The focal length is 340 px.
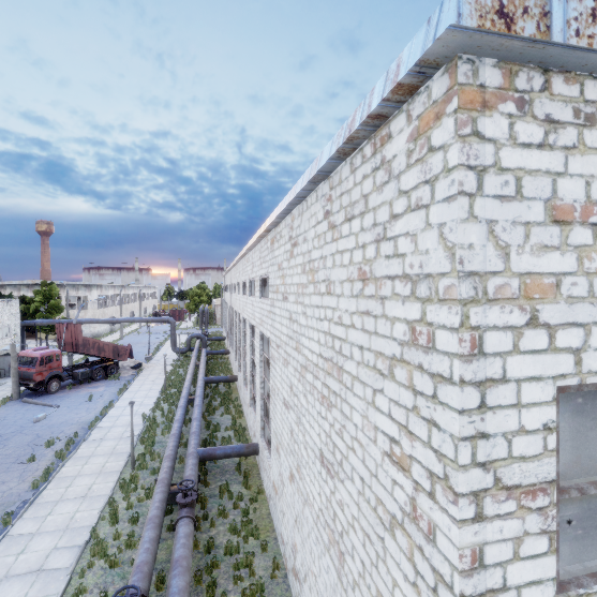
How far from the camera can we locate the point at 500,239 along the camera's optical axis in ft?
10.8

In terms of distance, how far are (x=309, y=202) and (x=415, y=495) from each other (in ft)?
19.5

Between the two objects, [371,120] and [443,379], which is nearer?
[443,379]

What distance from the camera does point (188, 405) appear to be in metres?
25.1

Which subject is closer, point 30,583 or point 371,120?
point 371,120

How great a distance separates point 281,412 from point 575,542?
7.47 m

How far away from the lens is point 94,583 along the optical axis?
10309 millimetres

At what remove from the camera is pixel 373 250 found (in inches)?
189

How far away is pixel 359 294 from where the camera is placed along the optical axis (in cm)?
526

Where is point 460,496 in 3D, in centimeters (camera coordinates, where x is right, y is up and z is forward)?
(149, -183, 326)

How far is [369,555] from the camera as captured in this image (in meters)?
5.12

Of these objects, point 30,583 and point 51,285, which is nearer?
point 30,583

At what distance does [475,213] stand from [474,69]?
1324 mm

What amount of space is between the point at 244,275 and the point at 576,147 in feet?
66.1

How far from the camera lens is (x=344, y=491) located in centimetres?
601

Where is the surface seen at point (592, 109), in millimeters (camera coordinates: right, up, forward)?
(2940, 1894, 3531)

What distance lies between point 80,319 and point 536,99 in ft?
152

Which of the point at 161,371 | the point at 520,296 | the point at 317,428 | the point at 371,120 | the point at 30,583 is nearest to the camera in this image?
the point at 520,296

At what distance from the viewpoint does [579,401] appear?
12885 mm

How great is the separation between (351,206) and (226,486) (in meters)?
14.2

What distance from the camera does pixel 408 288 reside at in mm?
3971

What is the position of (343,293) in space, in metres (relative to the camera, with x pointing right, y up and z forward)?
(0.76, 0.09, 5.89)

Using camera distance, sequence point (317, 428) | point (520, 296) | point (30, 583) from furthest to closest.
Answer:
1. point (30, 583)
2. point (317, 428)
3. point (520, 296)
